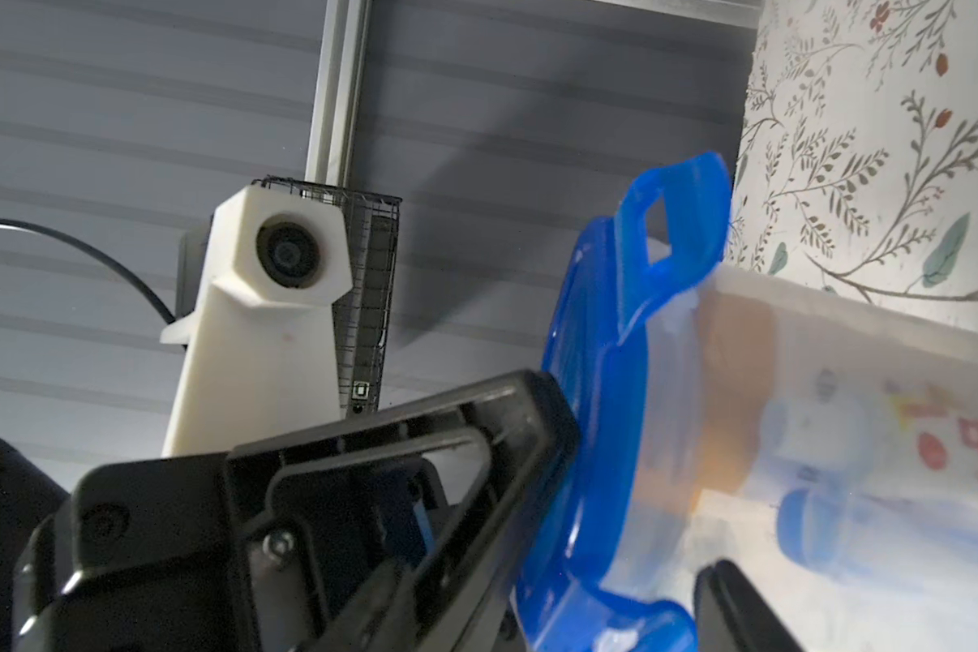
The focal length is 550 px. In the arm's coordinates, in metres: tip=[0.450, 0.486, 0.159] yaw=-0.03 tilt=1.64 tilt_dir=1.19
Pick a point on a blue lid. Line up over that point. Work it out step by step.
Blue lid: at (639, 282)
Where the gripper would land: (567, 589)
Gap right in the picture ≈ 0.052 m
Gap up in the picture ≈ 0.004 m
Picture right, in the arm's axes = (cos(yaw), sin(yaw)) = (cos(-0.03), sin(-0.03)) = (1.000, -0.030)
Picture up, in the arm's axes = (-sin(yaw), cos(yaw)) = (0.030, 1.000)
Move = gap right × picture right + gap up × picture up = 0.052 × (1.000, -0.030) + 0.004 × (0.030, 1.000) = (0.052, 0.002) m
New position = tip + move = (0.450, 0.486) + (0.052, 0.002) = (0.502, 0.488) m
Length of the move = √(0.052² + 0.002²) = 0.052 m
Lined up before moving (within 0.02 m)? 0.052 ≥ 0.02, so no
